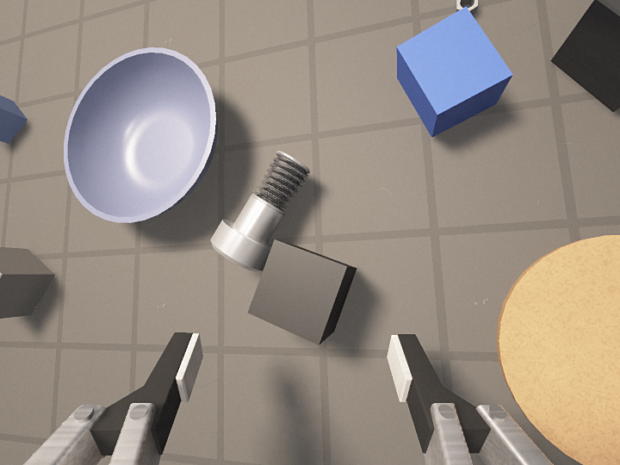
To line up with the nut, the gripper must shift right.
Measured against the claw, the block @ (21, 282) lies left.
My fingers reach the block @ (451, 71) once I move 7 centimeters right, 9 centimeters up and 6 centimeters forward.
